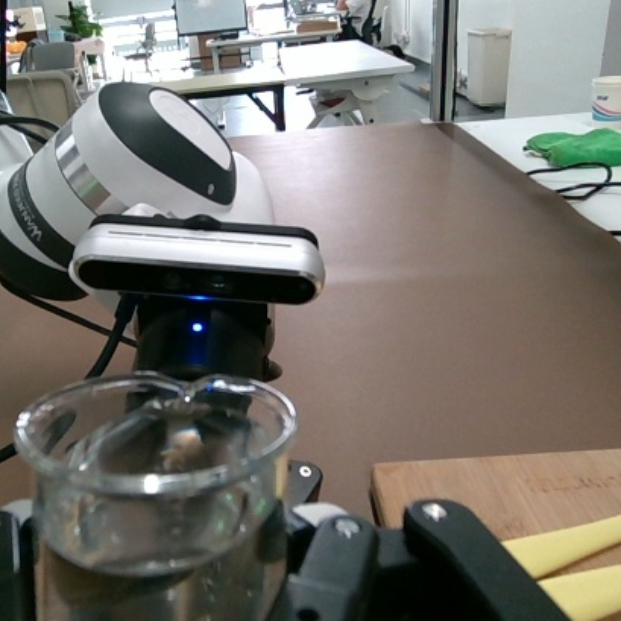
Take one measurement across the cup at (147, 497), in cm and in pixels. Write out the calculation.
Actual span ≈ 4.4 cm
Edges: (34, 497), (281, 497)
Span in pixels = 281 - 34 = 247 px
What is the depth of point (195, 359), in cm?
24.6
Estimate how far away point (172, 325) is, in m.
0.262
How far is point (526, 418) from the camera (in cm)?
41.1
